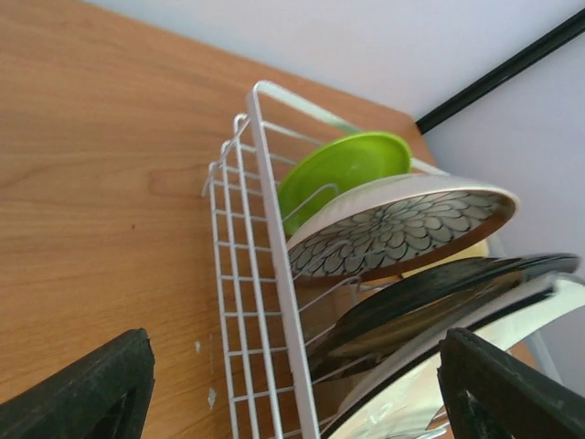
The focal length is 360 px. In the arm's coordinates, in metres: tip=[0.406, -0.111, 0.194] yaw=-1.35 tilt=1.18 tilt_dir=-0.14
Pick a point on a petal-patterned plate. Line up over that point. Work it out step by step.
Petal-patterned plate: at (390, 226)
Going straight down, the gripper lands at: (94, 415)
Offset right in the image ≈ 0.193 m
Offset up in the image ≈ 0.166 m
Image right, in the arm's axes = (cos(yaw), sin(yaw)) = (cos(-1.35), sin(-1.35)) = (0.219, -0.976)
Image up, in the arm's axes = (-sin(yaw), cos(yaw)) = (0.976, 0.219)
Move = offset right * image right + offset up * image up = 0.193 * (0.219, -0.976) + 0.166 * (0.976, 0.219) = (0.204, -0.152) m
Target = tip + move = (0.406, -0.111) + (0.204, -0.152) = (0.610, -0.263) m
Length of the move = sqrt(0.204^2 + (-0.152)^2) = 0.254 m
Lined up before moving (within 0.02 m)? 0.254 >= 0.02, so no
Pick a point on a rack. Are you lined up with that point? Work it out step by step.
Rack: at (262, 328)
Going straight down, the gripper lands at: (94, 415)
Offset right in the image ≈ 0.070 m
Offset up in the image ≈ 0.049 m
Image right, in the arm's axes = (cos(yaw), sin(yaw)) = (cos(-1.35), sin(-1.35)) = (0.219, -0.976)
Image up, in the arm's axes = (-sin(yaw), cos(yaw)) = (0.976, 0.219)
Move = offset right * image right + offset up * image up = 0.070 * (0.219, -0.976) + 0.049 * (0.976, 0.219) = (0.063, -0.058) m
Target = tip + move = (0.406, -0.111) + (0.063, -0.058) = (0.469, -0.169) m
Length of the move = sqrt(0.063^2 + (-0.058)^2) = 0.086 m
Lined up (within 0.02 m)? 0.086 >= 0.02, so no
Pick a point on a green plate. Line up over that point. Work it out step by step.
Green plate: at (358, 159)
Going straight down, the gripper lands at: (94, 415)
Offset right in the image ≈ 0.134 m
Offset up in the image ≈ 0.204 m
Image right, in the arm's axes = (cos(yaw), sin(yaw)) = (cos(-1.35), sin(-1.35)) = (0.219, -0.976)
Image up, in the arm's axes = (-sin(yaw), cos(yaw)) = (0.976, 0.219)
Move = offset right * image right + offset up * image up = 0.134 * (0.219, -0.976) + 0.204 * (0.976, 0.219) = (0.228, -0.086) m
Target = tip + move = (0.406, -0.111) + (0.228, -0.086) = (0.634, -0.197) m
Length of the move = sqrt(0.228^2 + (-0.086)^2) = 0.244 m
Lined up before moving (within 0.02 m)? 0.244 >= 0.02, so no
